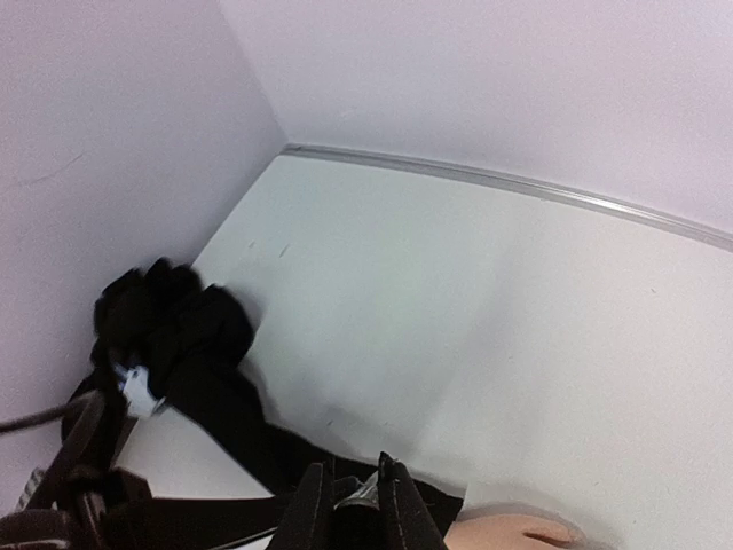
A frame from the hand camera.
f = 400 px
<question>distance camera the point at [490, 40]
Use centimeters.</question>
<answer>I'd say 38.9cm.</answer>
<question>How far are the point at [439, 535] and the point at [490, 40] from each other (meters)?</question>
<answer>Around 0.481m.</answer>
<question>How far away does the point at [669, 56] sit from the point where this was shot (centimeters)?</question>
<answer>The camera is 27.9cm from the point at [669, 56].</answer>
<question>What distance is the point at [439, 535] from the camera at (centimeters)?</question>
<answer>6.1cm.</answer>
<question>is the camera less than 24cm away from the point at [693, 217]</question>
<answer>No</answer>
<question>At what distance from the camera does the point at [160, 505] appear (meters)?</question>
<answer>Roughly 0.096m from the viewpoint.</answer>
